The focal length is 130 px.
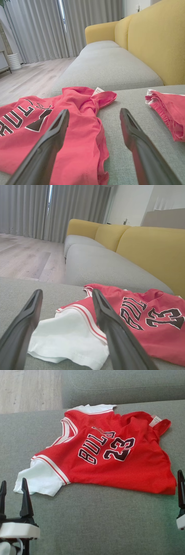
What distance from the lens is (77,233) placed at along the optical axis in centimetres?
271.5

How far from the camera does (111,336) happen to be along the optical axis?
0.07 meters

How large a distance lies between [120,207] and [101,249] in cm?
169.9

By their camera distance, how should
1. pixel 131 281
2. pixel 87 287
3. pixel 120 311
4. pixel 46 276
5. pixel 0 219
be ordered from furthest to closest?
pixel 0 219 → pixel 46 276 → pixel 131 281 → pixel 87 287 → pixel 120 311

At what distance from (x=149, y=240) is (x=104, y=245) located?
3.187ft

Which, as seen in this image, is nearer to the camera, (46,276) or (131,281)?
(131,281)

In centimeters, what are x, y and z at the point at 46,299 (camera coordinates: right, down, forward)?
(-11.5, 5.7, 29.9)

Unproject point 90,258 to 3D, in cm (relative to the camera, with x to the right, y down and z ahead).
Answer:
(-1.8, -13.5, 91.7)

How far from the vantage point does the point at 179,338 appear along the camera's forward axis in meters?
0.28

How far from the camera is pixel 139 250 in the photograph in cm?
126.2

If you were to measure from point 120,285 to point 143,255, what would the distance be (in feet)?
2.04

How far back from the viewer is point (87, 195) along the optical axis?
10.576 ft

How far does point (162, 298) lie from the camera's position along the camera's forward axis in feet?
1.28

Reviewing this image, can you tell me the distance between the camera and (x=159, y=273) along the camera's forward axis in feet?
3.19

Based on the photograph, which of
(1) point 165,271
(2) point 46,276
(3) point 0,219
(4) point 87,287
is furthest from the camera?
(3) point 0,219

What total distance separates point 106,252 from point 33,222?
2784 millimetres

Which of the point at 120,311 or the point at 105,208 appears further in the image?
the point at 105,208

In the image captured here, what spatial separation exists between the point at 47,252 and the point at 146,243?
5.283ft

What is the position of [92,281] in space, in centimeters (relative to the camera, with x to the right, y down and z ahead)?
(-0.3, 2.3, 63.5)

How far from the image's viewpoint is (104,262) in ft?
2.84

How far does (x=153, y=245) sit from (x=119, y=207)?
1.92m

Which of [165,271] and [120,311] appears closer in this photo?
[120,311]

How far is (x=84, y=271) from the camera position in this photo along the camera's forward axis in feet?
2.30
